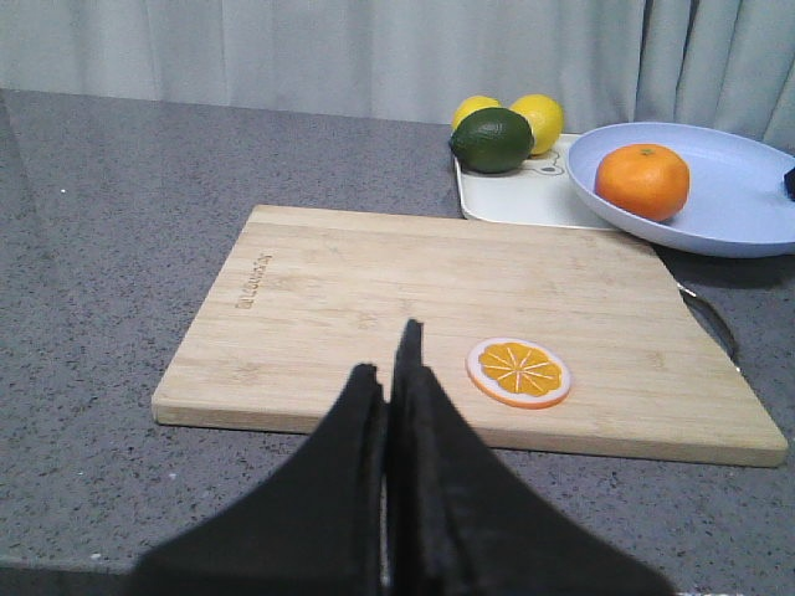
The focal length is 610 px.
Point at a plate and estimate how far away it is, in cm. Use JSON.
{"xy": [738, 214], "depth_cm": 59.2}
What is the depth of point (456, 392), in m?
0.329
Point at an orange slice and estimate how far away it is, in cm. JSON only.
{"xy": [514, 371], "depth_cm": 34.1}
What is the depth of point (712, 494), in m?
0.303
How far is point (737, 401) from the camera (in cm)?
34.2
